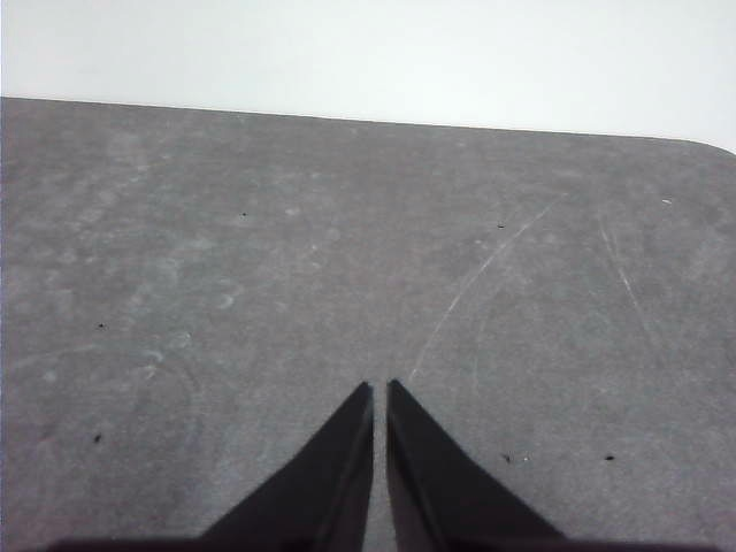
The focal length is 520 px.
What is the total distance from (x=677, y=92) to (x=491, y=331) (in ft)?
1.771

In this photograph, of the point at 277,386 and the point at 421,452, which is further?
the point at 277,386

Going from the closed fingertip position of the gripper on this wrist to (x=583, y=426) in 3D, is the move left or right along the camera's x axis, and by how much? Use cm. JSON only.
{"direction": "right", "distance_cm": 10.9}

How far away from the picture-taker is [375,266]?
0.394 meters

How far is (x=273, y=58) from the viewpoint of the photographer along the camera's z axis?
0.645 meters

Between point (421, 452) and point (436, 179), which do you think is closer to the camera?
point (421, 452)

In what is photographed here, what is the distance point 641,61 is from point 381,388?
0.594 m

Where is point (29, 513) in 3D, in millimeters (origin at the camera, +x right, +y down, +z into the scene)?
(-142, 98, 211)

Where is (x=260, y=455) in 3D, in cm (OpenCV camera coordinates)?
(-5.5, 8.5, 24.4)

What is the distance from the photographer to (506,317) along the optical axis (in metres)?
0.352

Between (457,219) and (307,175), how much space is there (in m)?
0.161

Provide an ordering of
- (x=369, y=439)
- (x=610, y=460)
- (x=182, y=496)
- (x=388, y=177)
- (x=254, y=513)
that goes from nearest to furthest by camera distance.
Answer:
(x=254, y=513)
(x=369, y=439)
(x=182, y=496)
(x=610, y=460)
(x=388, y=177)

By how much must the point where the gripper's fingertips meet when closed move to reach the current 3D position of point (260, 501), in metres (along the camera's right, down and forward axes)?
(-0.018, 0.003, -0.048)

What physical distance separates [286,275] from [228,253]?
0.053 meters

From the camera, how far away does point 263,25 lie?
62.4cm

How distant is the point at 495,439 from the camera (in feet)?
0.866

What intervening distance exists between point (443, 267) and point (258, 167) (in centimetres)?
24.2

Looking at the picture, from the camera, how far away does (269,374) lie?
0.950 feet

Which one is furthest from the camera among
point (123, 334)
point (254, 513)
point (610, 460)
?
point (123, 334)

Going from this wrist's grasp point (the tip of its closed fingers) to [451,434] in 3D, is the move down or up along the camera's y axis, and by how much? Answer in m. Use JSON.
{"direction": "down", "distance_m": 0.052}

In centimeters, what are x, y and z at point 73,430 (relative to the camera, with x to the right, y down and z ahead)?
(-14.4, 7.4, 24.7)

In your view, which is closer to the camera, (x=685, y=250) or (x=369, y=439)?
(x=369, y=439)

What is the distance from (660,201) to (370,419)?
53.6 centimetres

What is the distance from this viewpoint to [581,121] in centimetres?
69.8

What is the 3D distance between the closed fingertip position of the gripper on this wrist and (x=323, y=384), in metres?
0.169

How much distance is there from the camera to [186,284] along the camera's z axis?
1.162 feet

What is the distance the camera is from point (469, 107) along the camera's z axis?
68.5cm
